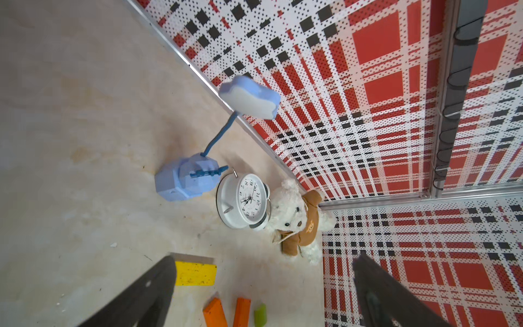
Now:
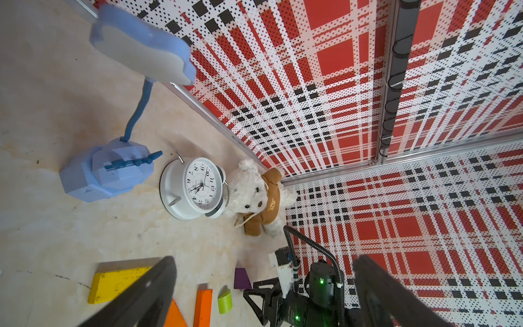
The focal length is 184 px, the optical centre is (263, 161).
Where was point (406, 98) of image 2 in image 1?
[465, 128]
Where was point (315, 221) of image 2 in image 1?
[354, 252]
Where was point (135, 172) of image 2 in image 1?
[209, 180]
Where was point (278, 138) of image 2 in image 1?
[319, 161]
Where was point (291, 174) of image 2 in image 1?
[329, 199]
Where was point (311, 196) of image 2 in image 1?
[351, 224]
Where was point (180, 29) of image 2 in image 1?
[243, 67]
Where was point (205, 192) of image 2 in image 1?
[252, 205]
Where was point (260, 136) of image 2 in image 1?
[301, 158]
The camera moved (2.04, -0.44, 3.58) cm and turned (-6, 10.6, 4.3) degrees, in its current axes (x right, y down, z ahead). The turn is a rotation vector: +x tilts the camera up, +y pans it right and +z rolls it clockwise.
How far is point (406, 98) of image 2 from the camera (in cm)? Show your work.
Same point in image 1: (465, 128)
Lens distortion: small
With the camera's turn undone = (465, 128) rotated by (6, -10.6, -4.3) degrees = (403, 103)
Shift in y = 103 - 98 = 5 px, too small to triangulate
Depth by eye ~ 49.5 cm
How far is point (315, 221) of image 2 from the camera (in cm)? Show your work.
Same point in image 1: (354, 252)
Lens distortion: small, but non-square pixels can throw off triangulation
Depth by eye ~ 84.9 cm
